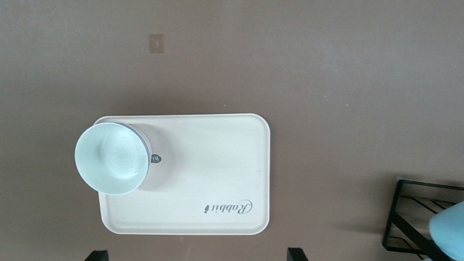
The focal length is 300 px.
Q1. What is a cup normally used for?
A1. It is normally used for holding drinks.

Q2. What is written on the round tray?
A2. The tray is rectangular; it says "Rabbit".

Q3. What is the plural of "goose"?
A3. Geese

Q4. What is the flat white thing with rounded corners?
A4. A tray

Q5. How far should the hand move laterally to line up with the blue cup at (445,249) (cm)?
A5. Maybe 31.3 cm right.

